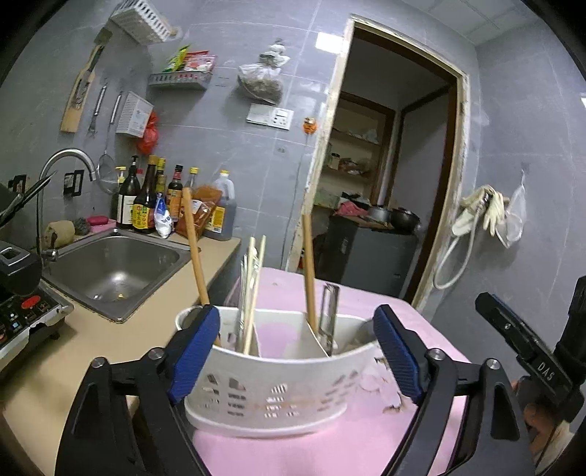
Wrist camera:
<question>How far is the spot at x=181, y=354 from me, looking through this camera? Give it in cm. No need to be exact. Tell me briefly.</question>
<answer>Relative to the camera, the spot at x=181, y=354 sits at a depth of 7 centimeters.</answer>
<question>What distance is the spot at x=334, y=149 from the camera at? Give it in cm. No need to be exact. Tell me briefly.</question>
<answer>The spot at x=334, y=149 has a depth from the camera of 205 centimeters.</answer>
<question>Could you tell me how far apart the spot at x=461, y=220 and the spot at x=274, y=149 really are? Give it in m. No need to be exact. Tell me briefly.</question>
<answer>The straight-line distance between the spot at x=461, y=220 and the spot at x=274, y=149 is 0.88 meters.</answer>
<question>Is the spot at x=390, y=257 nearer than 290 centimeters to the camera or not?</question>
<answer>Yes</answer>
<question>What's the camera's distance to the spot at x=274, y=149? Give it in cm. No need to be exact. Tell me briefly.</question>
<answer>The distance from the camera to the spot at x=274, y=149 is 80 centimeters.</answer>
